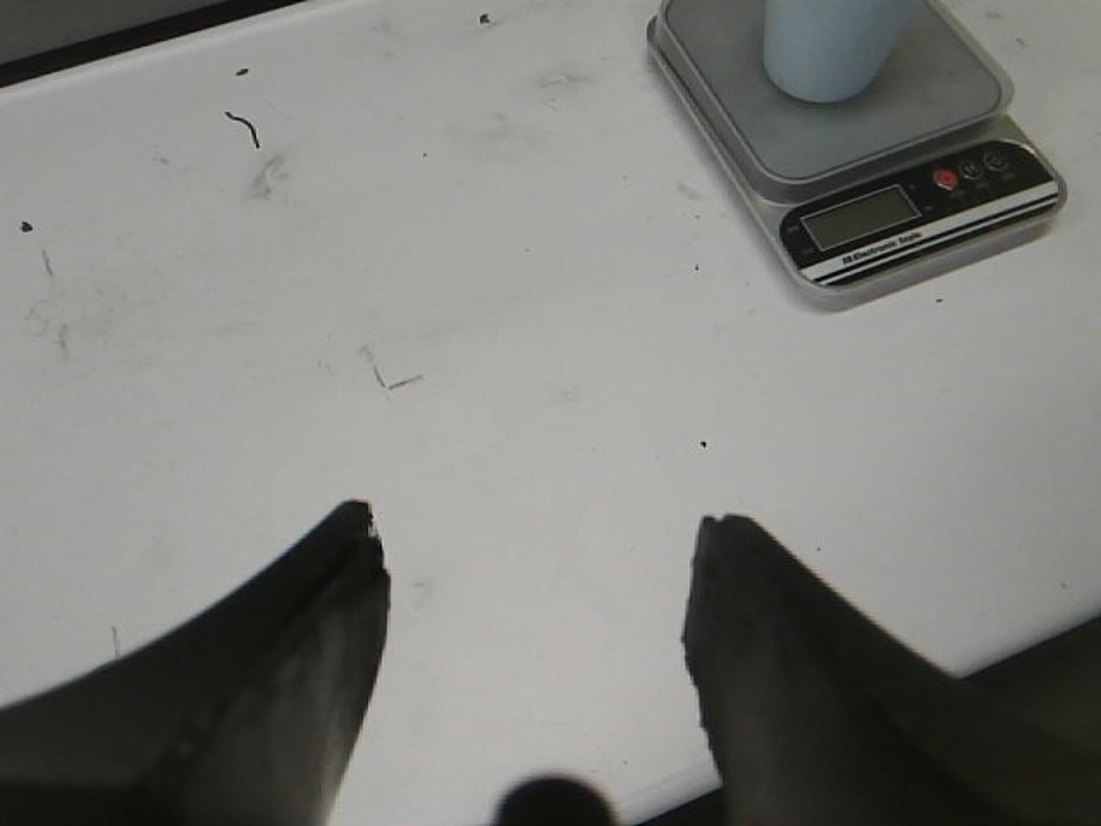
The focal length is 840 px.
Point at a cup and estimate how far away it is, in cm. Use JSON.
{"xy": [835, 45], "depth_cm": 38.3}
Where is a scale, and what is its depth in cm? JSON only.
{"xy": [895, 215], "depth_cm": 40.9}
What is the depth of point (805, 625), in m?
0.087
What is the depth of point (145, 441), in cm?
39.1
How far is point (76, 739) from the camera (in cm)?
6.4
